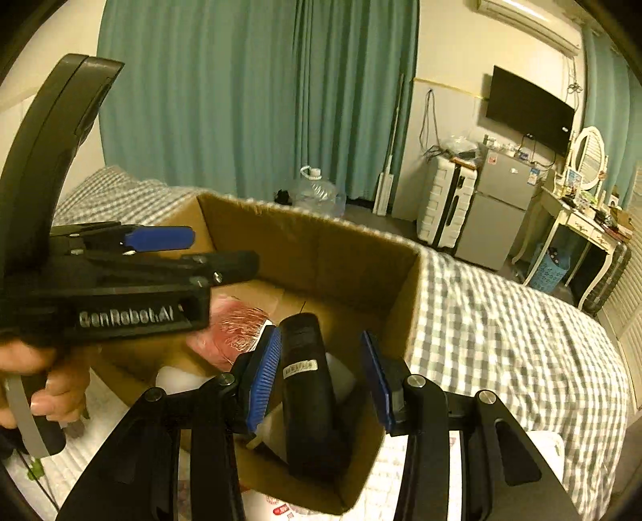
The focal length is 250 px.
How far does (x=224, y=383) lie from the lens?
0.241ft

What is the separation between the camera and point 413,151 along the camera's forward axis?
1632 mm

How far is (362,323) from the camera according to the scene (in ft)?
0.803

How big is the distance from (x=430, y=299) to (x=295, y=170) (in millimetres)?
2052

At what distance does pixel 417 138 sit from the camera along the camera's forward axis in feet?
5.102

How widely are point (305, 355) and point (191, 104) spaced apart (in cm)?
129.0

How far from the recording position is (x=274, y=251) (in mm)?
235

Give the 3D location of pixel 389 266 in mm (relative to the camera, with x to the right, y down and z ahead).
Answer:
(56, -2, 195)

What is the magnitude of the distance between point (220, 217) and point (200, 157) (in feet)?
3.814

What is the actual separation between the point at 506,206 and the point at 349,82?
4.741 ft

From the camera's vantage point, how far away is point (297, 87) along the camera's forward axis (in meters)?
1.605

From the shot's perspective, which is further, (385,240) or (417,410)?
(385,240)

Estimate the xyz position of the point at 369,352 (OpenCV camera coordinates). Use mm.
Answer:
(20, 34, 96)

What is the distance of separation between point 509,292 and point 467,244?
1.347 meters

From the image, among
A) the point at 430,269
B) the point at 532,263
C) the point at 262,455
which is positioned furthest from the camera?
the point at 532,263

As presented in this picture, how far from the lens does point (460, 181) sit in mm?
1228

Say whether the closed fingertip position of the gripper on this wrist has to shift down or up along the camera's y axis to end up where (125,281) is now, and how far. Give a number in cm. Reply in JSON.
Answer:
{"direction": "up", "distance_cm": 3.3}

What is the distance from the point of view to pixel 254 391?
2.90 inches

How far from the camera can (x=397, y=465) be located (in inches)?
6.03

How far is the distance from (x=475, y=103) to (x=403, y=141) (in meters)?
0.660

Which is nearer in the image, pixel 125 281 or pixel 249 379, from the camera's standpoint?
pixel 125 281

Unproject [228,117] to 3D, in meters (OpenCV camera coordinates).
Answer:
(-0.521, -0.865, 1.146)

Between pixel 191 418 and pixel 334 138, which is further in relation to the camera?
pixel 334 138

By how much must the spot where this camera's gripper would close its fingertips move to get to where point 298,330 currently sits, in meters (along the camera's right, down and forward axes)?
(-0.020, 0.018, 0.083)

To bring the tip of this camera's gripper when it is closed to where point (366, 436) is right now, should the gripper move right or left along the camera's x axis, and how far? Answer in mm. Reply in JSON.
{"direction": "right", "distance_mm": 26}

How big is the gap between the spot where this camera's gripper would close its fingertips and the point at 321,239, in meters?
0.096

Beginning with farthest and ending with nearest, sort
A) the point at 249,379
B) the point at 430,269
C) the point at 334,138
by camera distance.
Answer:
the point at 334,138, the point at 430,269, the point at 249,379
